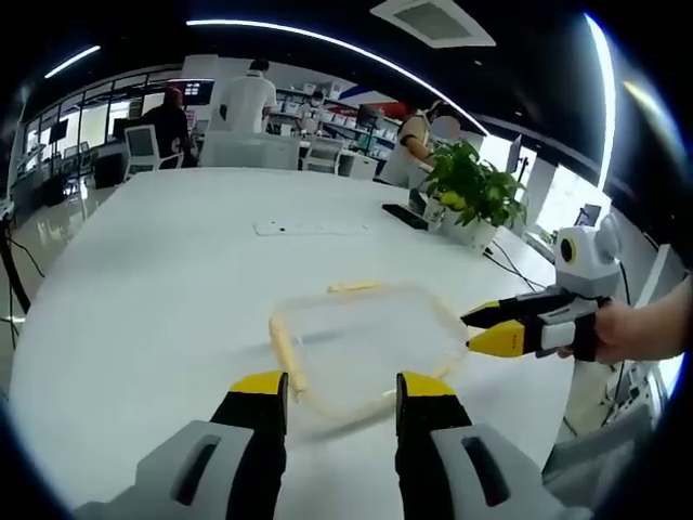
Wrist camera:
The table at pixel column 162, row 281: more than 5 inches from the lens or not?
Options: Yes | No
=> Yes
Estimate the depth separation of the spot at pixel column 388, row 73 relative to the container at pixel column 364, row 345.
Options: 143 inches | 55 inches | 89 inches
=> 143 inches
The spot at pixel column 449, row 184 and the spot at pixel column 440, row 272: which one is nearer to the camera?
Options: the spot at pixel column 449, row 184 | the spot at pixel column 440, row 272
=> the spot at pixel column 440, row 272
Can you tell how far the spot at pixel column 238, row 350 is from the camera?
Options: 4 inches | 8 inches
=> 8 inches
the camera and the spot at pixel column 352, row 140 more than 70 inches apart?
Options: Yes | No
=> Yes
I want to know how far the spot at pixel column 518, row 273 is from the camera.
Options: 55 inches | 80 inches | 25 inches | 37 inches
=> 25 inches
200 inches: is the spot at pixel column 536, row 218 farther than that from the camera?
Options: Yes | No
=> No
